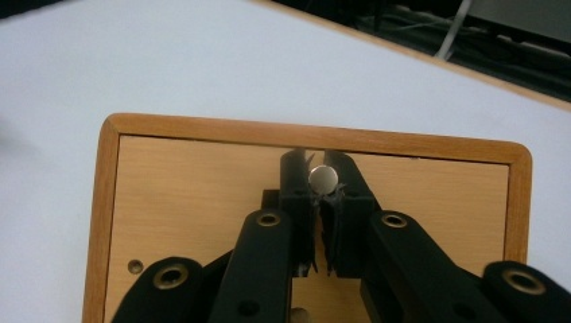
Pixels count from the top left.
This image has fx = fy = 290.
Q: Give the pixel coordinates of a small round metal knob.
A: column 323, row 178
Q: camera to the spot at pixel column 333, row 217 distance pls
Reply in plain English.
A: Approximately 7.9 centimetres.
